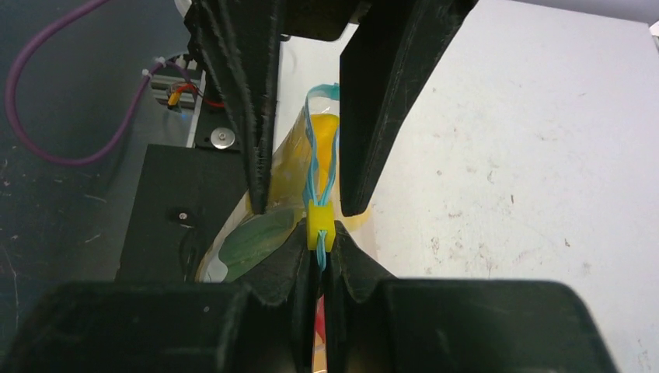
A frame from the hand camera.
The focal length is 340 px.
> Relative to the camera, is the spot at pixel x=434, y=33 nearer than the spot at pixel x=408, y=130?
yes
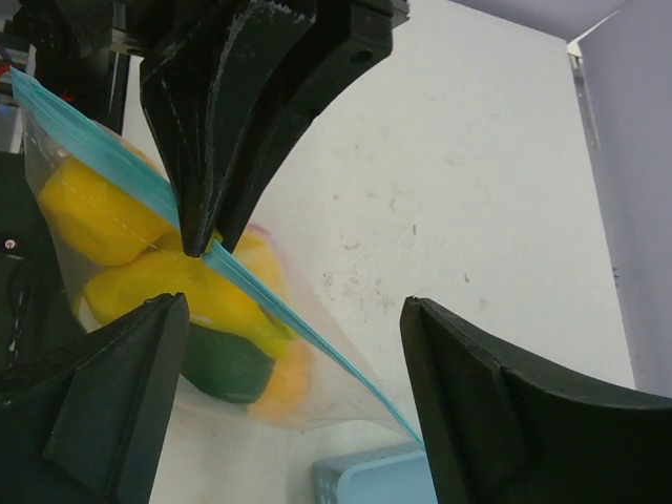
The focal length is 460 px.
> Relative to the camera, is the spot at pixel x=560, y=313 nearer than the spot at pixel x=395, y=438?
no
